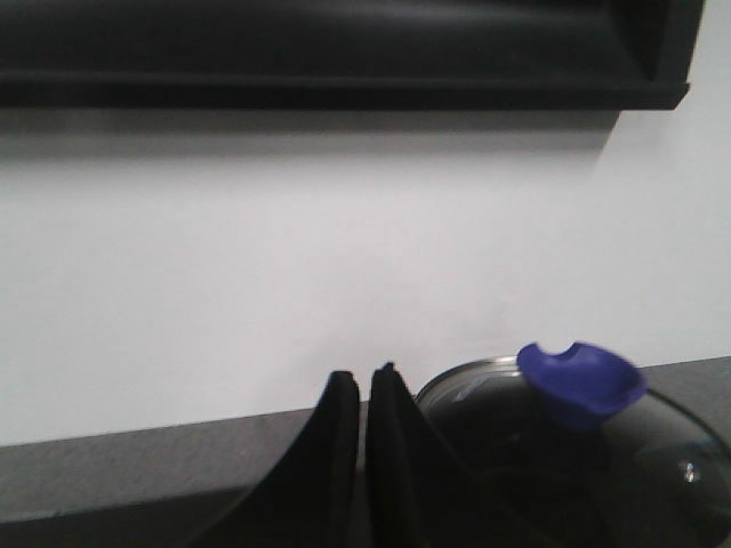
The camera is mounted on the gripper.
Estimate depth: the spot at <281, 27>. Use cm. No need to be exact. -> Roughly 40 centimeters.
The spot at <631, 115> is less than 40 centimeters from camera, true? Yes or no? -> no
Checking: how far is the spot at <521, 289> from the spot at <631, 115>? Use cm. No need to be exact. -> That's roughly 19 centimeters.
